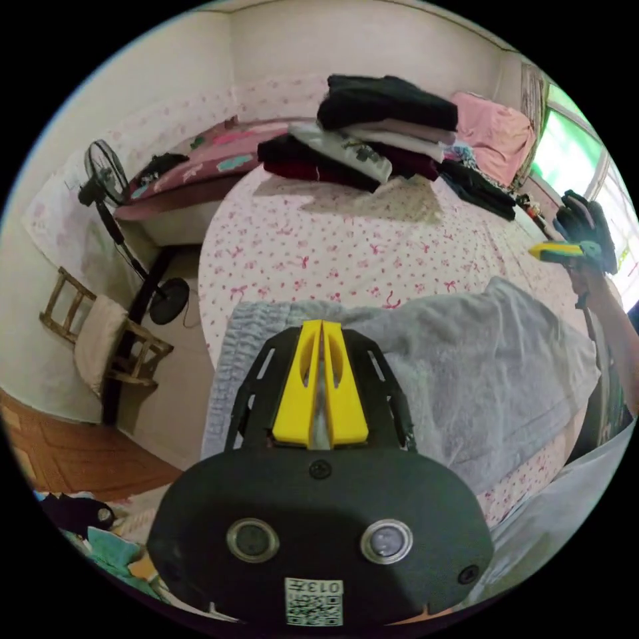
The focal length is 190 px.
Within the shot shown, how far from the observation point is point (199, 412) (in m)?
1.178

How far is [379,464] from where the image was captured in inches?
1.83

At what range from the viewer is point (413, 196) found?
50.9cm

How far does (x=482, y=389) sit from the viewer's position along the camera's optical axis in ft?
0.796

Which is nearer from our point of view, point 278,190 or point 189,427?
point 278,190

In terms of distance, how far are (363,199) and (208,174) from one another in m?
1.126

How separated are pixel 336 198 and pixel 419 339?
1.510 ft

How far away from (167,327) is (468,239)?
227.9 centimetres

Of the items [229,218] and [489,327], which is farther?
[229,218]

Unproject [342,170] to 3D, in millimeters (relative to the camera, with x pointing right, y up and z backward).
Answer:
(55, 449, -438)

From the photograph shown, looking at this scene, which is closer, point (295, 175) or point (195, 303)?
point (295, 175)

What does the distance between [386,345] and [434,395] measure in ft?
0.343

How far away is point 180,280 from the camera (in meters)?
1.651

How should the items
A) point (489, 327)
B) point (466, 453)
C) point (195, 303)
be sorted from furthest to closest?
point (195, 303)
point (489, 327)
point (466, 453)

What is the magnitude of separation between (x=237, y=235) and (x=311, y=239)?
0.630ft

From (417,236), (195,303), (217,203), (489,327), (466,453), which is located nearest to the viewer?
(466,453)

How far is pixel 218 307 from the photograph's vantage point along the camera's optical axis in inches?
13.27

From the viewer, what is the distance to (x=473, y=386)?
243 mm

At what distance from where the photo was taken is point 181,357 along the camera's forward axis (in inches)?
53.83

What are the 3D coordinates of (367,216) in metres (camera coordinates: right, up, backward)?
(0.117, 0.285, -0.444)

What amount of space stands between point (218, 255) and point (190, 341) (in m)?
1.425

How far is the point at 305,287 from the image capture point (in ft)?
1.154

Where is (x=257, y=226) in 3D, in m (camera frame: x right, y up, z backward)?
(-0.172, 0.251, -0.430)
